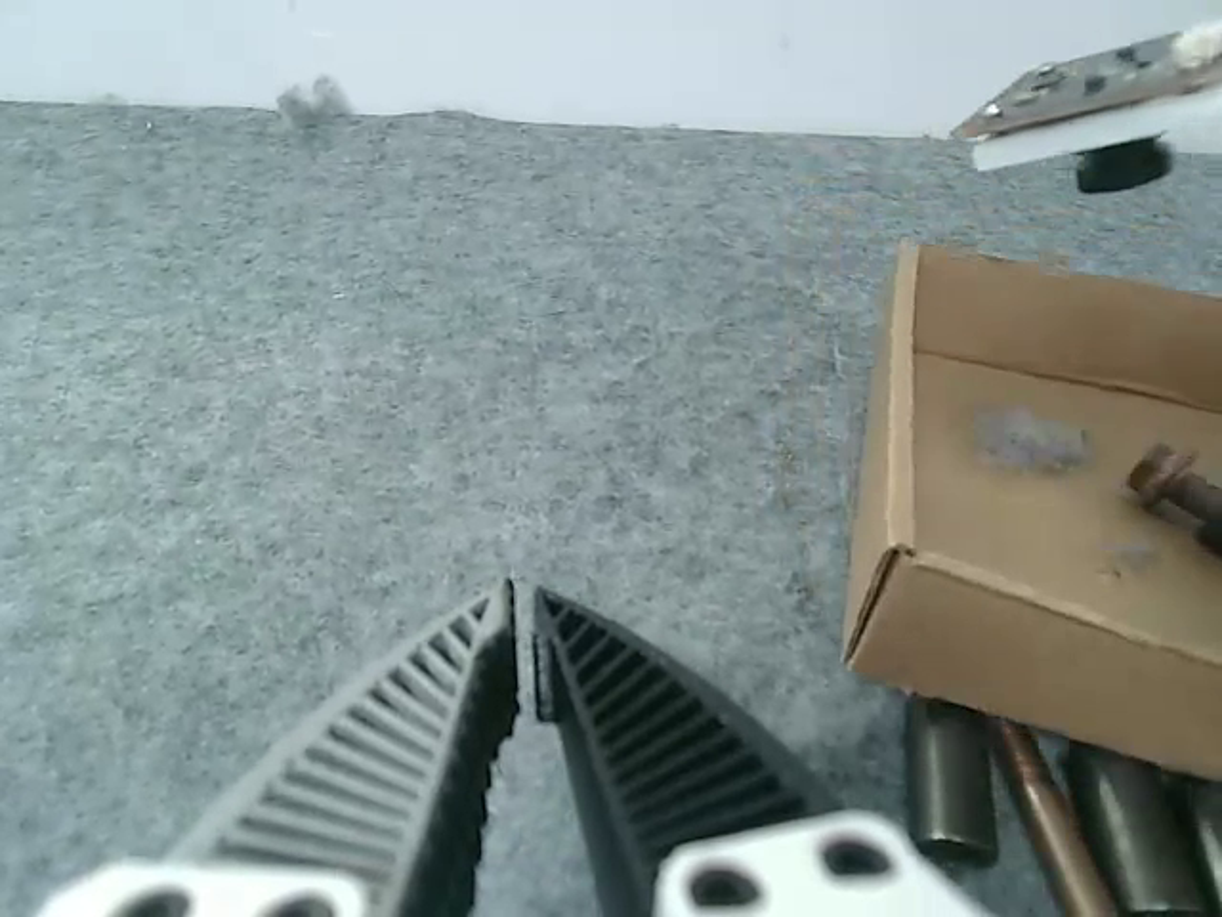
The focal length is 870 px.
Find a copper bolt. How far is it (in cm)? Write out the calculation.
Position in the image: (1165, 476)
Opposite edges: (1173, 503), (1185, 453)
Size in the image = √((1185 − 1173)² + (503 − 453)²) = 51 px
Actual size ≈ 1.4 cm
Distance = focal length × actual size / size in the image = 870 × 1.4 / 51 = 23.9 cm
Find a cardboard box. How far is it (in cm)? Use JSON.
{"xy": [995, 335], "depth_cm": 27.5}
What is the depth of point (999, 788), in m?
0.187
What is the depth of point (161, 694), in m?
0.197
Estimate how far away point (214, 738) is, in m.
0.191
